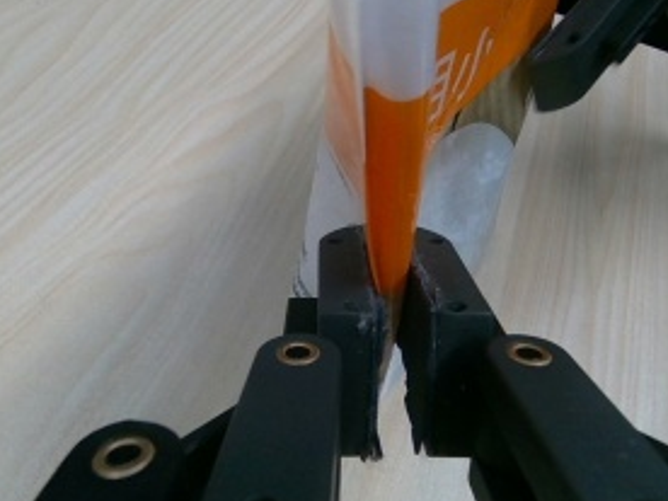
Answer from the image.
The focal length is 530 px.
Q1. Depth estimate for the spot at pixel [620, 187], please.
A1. About 27.3 cm.

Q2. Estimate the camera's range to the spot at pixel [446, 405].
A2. About 7.9 cm.

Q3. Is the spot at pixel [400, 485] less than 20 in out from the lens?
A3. Yes.

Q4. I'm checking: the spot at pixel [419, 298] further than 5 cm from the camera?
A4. Yes.

